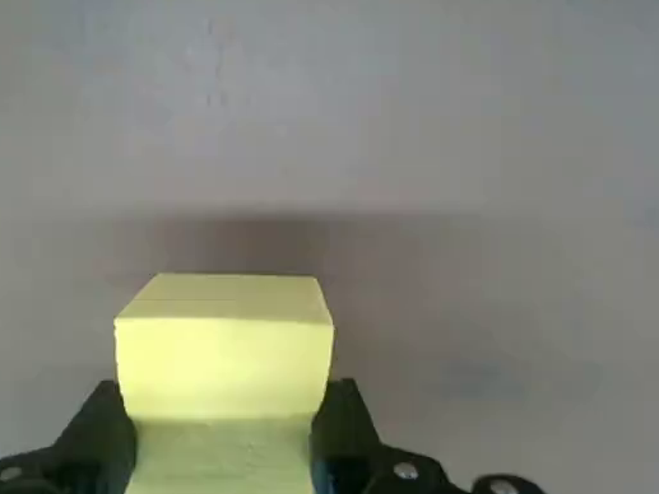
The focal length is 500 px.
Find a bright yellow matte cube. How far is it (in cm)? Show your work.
Position in the image: (223, 353)
Edges: (122, 391), (322, 397)
Span in pixels = sqrt((322 - 122)^2 + (397 - 391)^2) = 200 px
True span ≈ 5.1 cm
Distance = focal length * true span / span in pixels = 500 * 5.1 / 200 = 12.8 cm
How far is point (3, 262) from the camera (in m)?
0.209
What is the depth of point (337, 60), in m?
0.193
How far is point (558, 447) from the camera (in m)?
0.220
